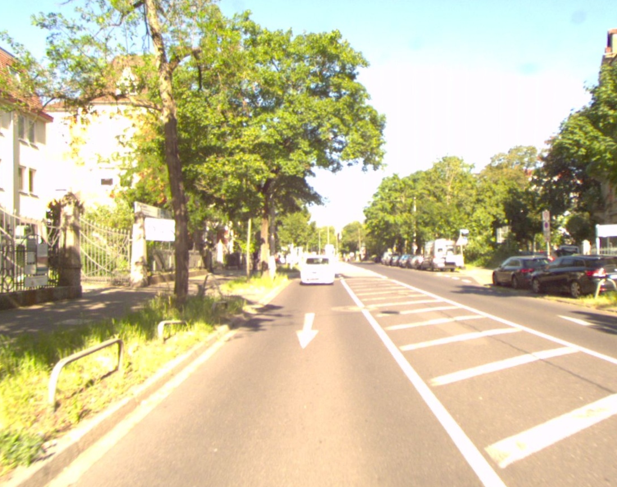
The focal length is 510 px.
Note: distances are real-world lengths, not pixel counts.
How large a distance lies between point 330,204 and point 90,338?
2086 cm

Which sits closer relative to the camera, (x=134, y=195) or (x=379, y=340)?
(x=379, y=340)

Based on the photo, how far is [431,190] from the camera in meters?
66.3

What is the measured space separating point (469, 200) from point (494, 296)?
45.2 meters

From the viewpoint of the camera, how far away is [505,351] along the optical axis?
889 cm

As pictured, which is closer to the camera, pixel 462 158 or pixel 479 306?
pixel 479 306

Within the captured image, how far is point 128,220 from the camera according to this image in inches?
943

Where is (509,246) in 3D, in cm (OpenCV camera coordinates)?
(1934, 37, 4864)

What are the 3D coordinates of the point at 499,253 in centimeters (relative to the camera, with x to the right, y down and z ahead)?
(1672, 94, 4426)

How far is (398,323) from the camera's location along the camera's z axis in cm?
1281

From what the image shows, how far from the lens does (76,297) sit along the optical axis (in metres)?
14.2

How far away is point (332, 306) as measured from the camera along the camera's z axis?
15753 mm

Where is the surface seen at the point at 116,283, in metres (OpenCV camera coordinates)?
(-7.38, 1.57, 19.84)

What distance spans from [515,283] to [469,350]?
14.9 meters

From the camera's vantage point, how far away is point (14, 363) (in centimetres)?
583

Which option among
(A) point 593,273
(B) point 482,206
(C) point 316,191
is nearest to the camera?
(A) point 593,273

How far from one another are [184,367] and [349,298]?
13038 millimetres

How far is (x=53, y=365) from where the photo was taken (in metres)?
6.06

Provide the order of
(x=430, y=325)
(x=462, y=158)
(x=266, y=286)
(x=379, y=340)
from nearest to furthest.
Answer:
(x=379, y=340) < (x=430, y=325) < (x=266, y=286) < (x=462, y=158)

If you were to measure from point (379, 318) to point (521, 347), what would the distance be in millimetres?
4689

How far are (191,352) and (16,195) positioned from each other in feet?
88.4

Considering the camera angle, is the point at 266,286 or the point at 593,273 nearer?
the point at 593,273

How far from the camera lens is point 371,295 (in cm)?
2137
